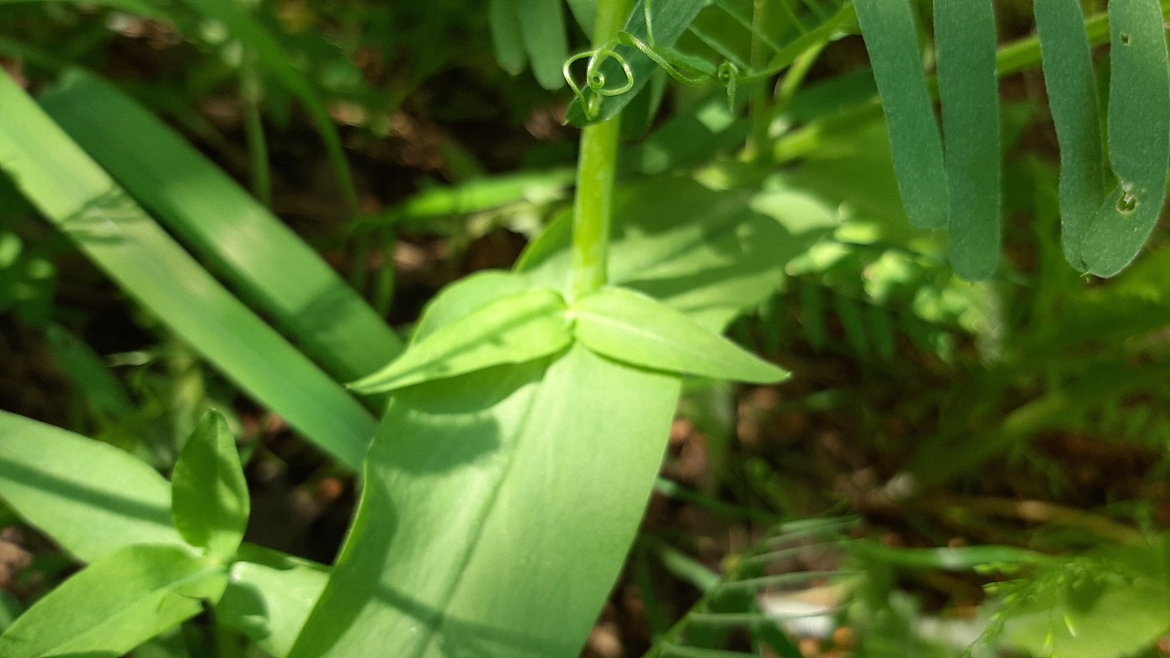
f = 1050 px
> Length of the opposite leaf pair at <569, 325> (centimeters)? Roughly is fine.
~6 cm.
